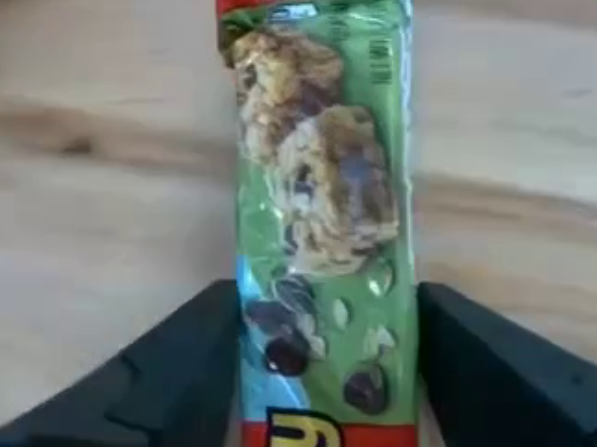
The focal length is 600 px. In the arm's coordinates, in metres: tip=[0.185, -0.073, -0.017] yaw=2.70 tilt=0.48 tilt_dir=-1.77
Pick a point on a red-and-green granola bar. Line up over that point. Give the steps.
Red-and-green granola bar: at (318, 148)
Going straight down, the gripper lands at: (340, 314)
Gap right in the image ≈ -0.002 m
Gap up in the image ≈ 0.026 m
Image right, in the arm's axes = (cos(yaw), sin(yaw)) = (cos(2.70), sin(2.70)) = (-0.904, 0.427)
Image up, in the arm's axes = (-sin(yaw), cos(yaw)) = (-0.427, -0.904)
Move = gap right * image right + gap up * image up = -0.002 * (-0.904, 0.427) + 0.026 * (-0.427, -0.904) = (-0.009, -0.024) m
Goal = tip + move = (0.185, -0.073) + (-0.009, -0.024) = (0.176, -0.097) m
Length of the move = sqrt((-0.009)^2 + (-0.024)^2) = 0.026 m
Already lined up (within 0.02 m)? 0.026 >= 0.02, so no
